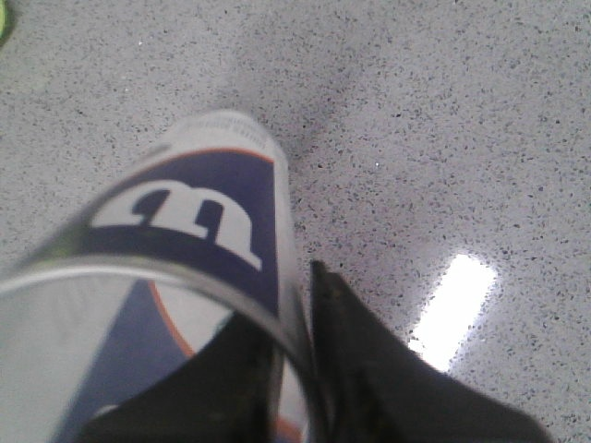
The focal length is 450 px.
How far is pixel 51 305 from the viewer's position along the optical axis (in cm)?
12.2

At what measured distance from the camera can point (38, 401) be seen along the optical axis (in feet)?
0.392

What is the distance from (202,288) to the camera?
0.085 metres

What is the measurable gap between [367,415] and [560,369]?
242 millimetres

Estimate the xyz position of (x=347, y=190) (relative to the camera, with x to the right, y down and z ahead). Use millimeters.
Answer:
(33, -7, 288)

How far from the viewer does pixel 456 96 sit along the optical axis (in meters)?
0.286

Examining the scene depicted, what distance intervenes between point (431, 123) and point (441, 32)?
0.198 ft

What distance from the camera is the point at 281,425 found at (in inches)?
3.45

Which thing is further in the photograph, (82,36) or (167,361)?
(82,36)

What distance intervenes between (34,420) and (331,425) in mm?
82

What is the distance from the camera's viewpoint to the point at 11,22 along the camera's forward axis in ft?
1.130

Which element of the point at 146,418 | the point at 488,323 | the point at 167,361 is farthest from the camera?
the point at 488,323

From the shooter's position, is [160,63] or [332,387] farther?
[160,63]

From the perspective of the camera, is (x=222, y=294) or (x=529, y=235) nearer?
(x=222, y=294)

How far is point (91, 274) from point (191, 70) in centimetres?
25.7

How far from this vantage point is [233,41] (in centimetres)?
31.5

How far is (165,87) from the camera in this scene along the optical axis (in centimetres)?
31.7

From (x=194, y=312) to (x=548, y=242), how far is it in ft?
0.714

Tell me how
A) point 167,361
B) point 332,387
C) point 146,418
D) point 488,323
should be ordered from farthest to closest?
point 488,323 > point 167,361 > point 332,387 > point 146,418

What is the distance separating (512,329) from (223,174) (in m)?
0.212

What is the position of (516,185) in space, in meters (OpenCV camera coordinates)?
(0.132, -0.010, 0.273)

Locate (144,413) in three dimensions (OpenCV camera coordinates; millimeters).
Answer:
(-21, 29, 62)

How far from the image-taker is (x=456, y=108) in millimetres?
285
